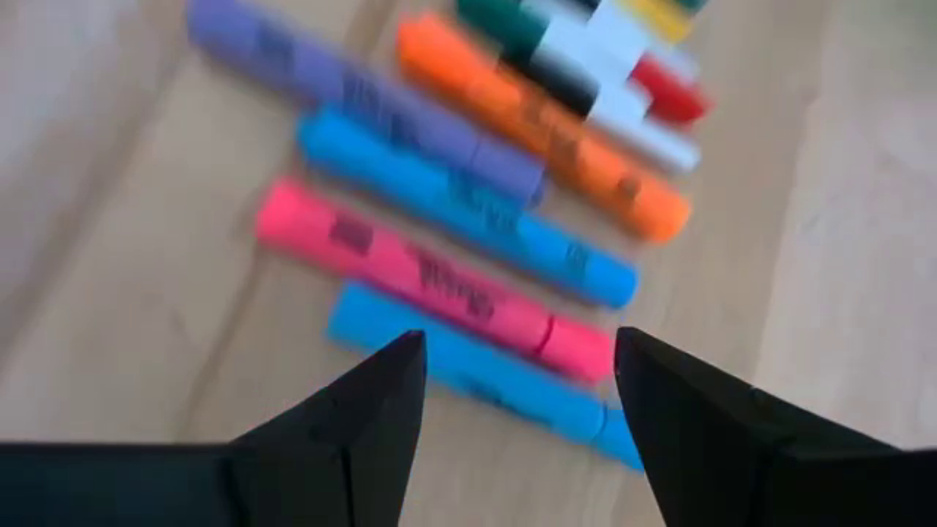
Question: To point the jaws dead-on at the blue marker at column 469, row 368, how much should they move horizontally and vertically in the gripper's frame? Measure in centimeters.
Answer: 1.1 cm left / 2.3 cm down

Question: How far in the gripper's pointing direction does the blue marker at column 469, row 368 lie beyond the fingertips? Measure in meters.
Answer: 0.027 m

